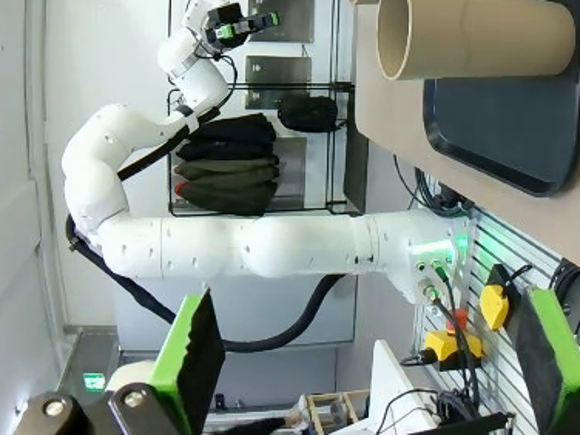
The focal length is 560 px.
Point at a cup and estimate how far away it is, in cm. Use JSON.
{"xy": [438, 30], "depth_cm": 40.7}
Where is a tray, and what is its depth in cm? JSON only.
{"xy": [511, 127], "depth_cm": 56.4}
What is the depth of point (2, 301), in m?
3.114
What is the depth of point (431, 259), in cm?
97.1
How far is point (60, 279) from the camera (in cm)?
422.6
